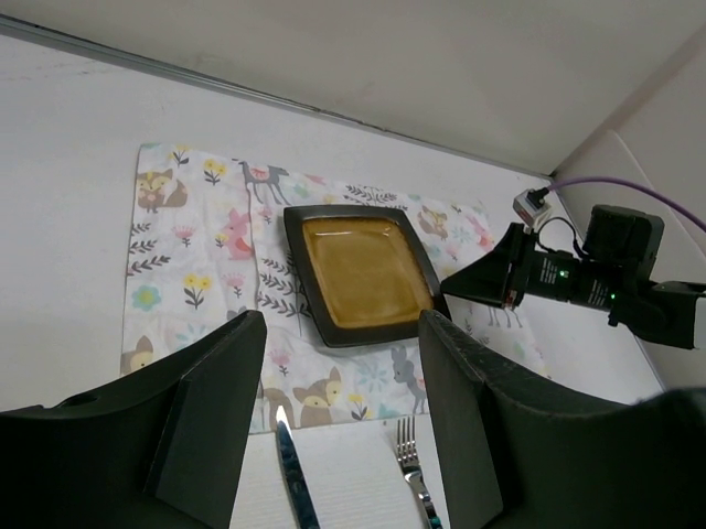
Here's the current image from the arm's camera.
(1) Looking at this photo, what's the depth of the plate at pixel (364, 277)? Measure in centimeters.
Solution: 55.2 centimeters
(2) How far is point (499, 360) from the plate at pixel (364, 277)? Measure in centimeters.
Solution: 45.7 centimeters
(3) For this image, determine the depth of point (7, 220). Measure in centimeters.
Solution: 39.8 centimeters
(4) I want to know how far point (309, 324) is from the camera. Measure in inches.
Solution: 19.0 inches
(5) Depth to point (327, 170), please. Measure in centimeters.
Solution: 64.6 centimeters
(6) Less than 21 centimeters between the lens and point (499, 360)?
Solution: yes
